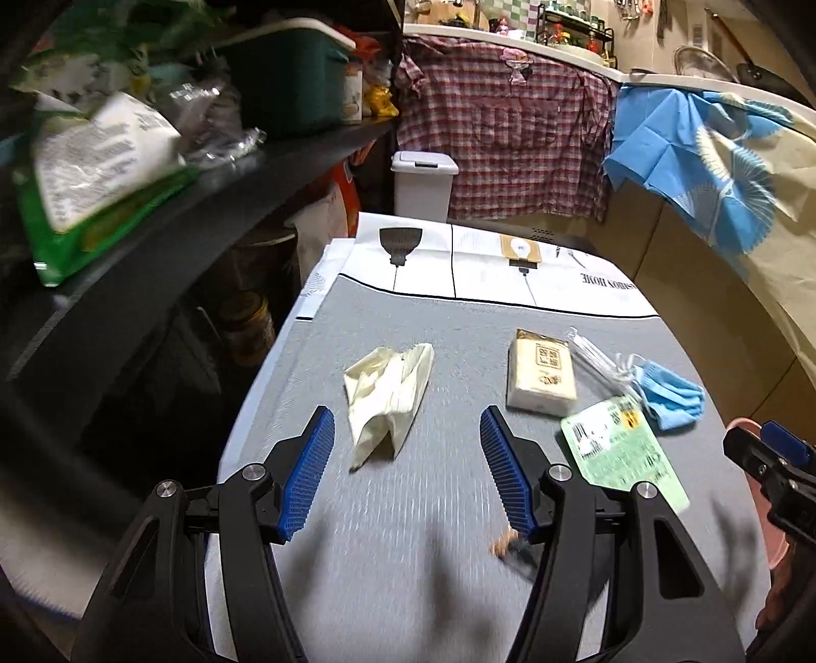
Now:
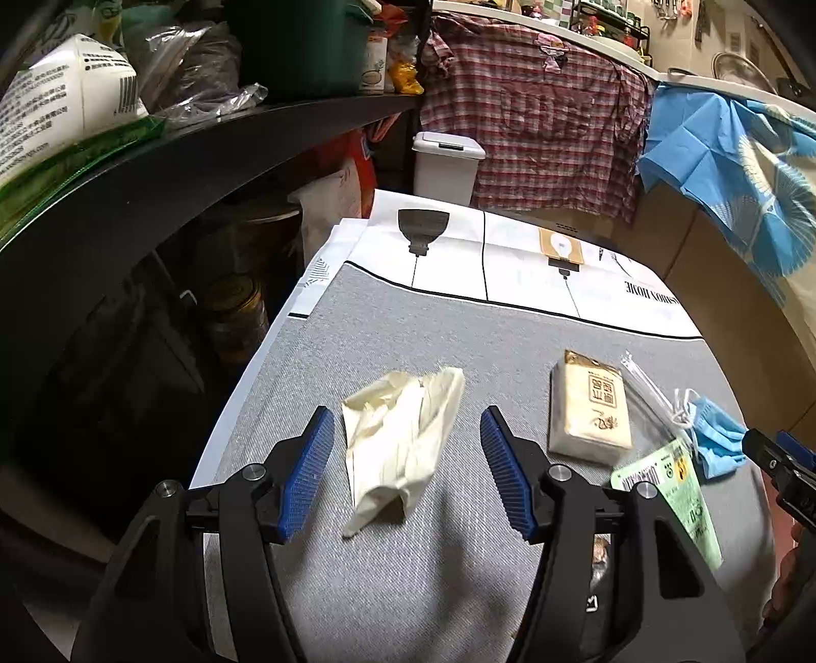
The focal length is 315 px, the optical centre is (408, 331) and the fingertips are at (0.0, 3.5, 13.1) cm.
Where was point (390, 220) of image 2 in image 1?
[373, 238]
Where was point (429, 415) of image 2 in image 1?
[407, 372]
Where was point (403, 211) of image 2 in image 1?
[383, 230]
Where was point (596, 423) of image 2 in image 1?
[542, 379]
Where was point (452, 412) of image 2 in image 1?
[424, 372]
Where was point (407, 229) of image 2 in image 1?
[388, 244]
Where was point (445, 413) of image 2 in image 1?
[418, 370]
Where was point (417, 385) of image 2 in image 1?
[399, 358]
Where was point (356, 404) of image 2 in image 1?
[354, 373]
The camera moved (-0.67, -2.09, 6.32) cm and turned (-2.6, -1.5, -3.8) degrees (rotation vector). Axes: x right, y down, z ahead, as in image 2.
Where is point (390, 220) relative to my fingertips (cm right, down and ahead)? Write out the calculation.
Same point in image 1: (373, 238)
Lens distortion: small
Without the rotation = (373, 238) rotated by (2.6, 1.5, 3.8) degrees = (388, 221)
Parallax in x = 388 - 390 = -2 px, too small to triangulate
Estimated depth: about 33.0 cm
Right of the camera: about -2.0 cm
Down from the camera: about -12.2 cm
From the fingertips = (right, down, depth) - fingertips = (-2.0, -12.2, 33.0) - (0.0, 3.5, 13.1) = (-2.0, -15.7, 19.9) cm
If I closed now, would that point be between the fingertips? no
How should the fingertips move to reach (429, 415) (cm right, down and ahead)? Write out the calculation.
Same point in image 1: (407, 372)
Lens distortion: small
Without the rotation = (407, 372) rotated by (2.6, 1.5, 3.8) degrees = (413, 358)
Parallax in y = 358 - 415 = -57 px
Pixels from centre = 358 - 331 = 27 px
Depth = (focal length * move down - pixels from centre * move ahead) / parallax = (315 * (-2.09) - 27 * 6.32) / (-57) = (-658.35 - 170.64) / (-57) = -828.99 / (-57) = 14.5 cm
Right of the camera = (x - centre x) * depth / focal length = (429 - 408) * 14.5 / 315 = 1.0 cm
Down from the camera = (y - centre y) * depth / focal length = (415 - 331) * 14.5 / 315 = 3.9 cm
From the fingertips = (right, down, depth) - fingertips = (1.0, 3.9, 14.5) - (0.0, 3.5, 13.1) = (1.0, 0.4, 1.4) cm
If I closed now, would that point be between the fingertips? maybe
